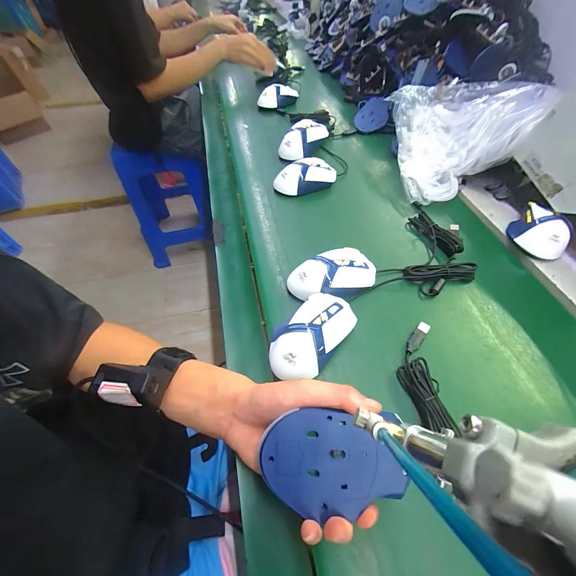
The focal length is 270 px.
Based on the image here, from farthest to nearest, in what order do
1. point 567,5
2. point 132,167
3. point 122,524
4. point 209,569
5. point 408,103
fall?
point 132,167 > point 567,5 > point 408,103 > point 209,569 > point 122,524

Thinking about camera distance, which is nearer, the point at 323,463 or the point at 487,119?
the point at 323,463

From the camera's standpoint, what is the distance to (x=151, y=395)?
0.23m

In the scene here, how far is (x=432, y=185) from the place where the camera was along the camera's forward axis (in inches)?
20.04

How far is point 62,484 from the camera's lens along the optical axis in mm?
238

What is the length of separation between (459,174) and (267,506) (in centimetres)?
60.2

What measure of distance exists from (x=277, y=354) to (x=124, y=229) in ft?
5.71

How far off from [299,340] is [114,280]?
4.994 ft

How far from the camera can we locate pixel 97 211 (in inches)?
72.63

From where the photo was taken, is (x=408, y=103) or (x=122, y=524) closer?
(x=122, y=524)

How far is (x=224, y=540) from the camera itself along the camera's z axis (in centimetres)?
37.5

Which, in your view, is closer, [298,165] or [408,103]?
[298,165]

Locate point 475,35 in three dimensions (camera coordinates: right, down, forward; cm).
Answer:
(43.2, -58.1, 62.0)

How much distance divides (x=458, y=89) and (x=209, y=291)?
1.16m

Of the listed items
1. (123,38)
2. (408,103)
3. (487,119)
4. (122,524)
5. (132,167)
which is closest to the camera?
(122,524)

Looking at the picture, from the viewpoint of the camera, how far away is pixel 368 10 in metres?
0.98

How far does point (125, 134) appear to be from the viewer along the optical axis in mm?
1007

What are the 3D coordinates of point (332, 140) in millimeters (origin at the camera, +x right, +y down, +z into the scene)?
(110, -367, 670)

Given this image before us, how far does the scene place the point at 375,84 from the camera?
81.7 cm

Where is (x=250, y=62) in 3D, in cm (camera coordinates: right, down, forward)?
(-12.8, -76.6, 91.5)

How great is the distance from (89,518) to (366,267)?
0.41 metres

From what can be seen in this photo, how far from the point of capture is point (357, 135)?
0.68 metres

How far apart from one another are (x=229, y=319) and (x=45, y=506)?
8.97 inches
